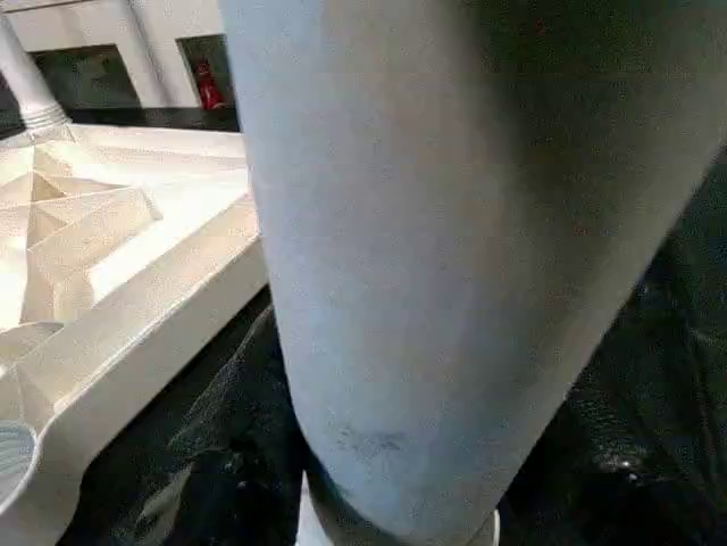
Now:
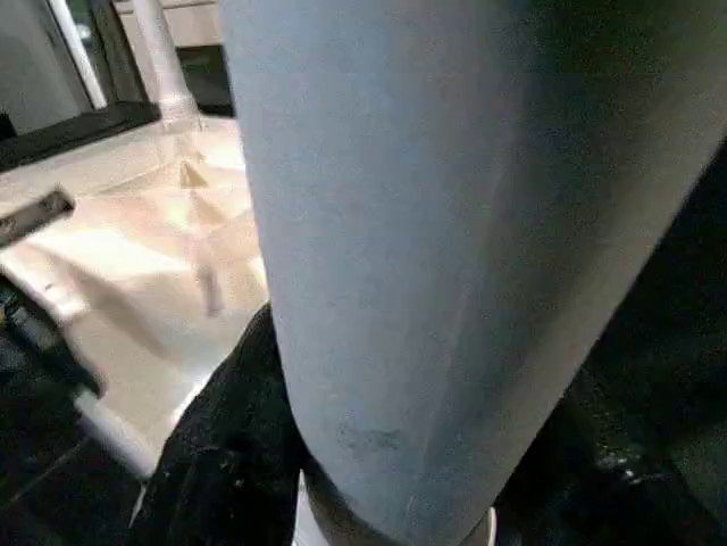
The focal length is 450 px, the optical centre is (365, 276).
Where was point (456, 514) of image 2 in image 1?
on the gripper
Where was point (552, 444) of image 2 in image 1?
on the gripper
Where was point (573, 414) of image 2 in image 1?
on the gripper
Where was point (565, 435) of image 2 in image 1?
on the gripper
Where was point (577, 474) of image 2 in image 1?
on the gripper
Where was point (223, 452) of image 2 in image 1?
on the gripper
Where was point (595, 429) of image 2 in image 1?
on the gripper
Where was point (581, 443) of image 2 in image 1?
on the gripper
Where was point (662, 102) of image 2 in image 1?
on the gripper
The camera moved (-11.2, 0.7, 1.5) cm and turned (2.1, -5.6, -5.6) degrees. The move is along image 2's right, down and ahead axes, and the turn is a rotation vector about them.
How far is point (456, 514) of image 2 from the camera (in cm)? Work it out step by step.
Same point in image 1: it moves with the camera, so can't triangulate
Depth by eye ≈ 7.8 cm
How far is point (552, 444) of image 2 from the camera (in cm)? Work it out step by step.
Same point in image 1: it moves with the camera, so can't triangulate
Depth by eye ≈ 7.5 cm
